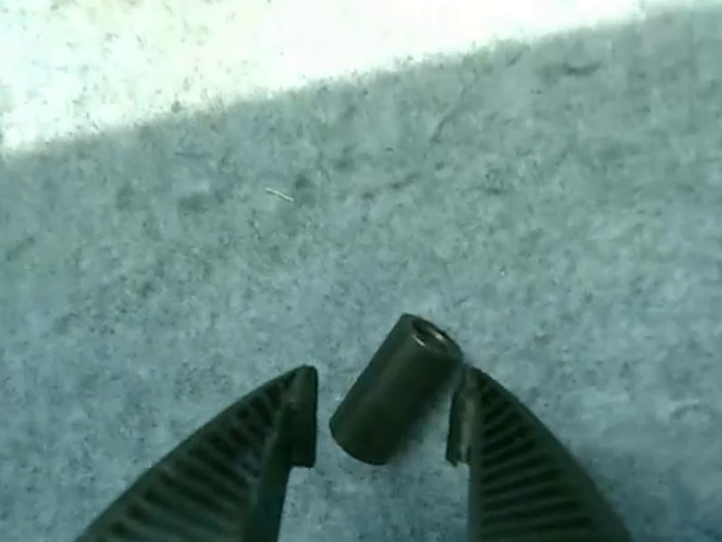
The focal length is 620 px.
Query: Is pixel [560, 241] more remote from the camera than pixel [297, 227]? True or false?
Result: false
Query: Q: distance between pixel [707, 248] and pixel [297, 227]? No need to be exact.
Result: approximately 4 inches
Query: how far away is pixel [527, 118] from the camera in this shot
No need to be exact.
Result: approximately 6 inches
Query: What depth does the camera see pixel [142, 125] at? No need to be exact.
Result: approximately 7 inches
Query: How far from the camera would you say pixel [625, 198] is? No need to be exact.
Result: approximately 5 inches
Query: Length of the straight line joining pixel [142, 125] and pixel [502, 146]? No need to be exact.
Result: approximately 4 inches
